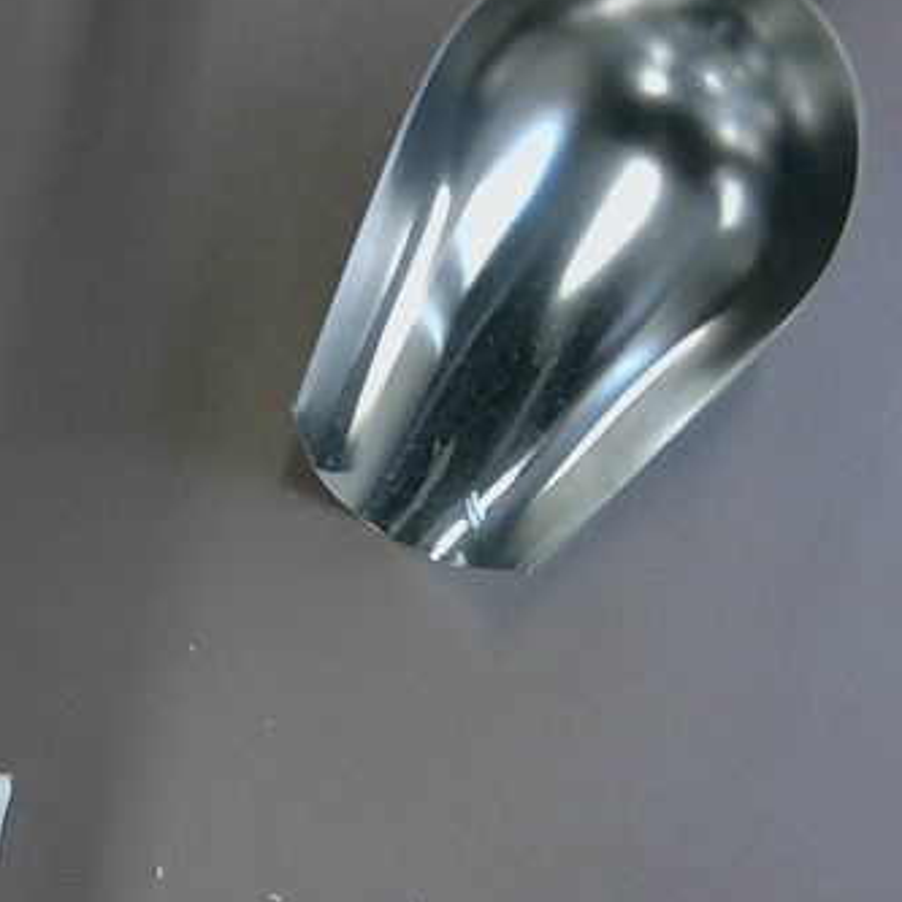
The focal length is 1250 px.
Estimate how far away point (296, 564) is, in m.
0.313
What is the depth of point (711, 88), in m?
0.284
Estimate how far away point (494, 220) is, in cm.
28.7
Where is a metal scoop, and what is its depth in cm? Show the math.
Position in the image: (616, 193)
Edges: (415, 103), (808, 287)
Apparent span = sqrt((808 - 415)**2 + (287 - 103)**2) = 434 px
True span ~ 9.6 cm
Distance from the camera = focal length * true span / apparent span = 1250 * 9.6 / 434 = 27.6 cm
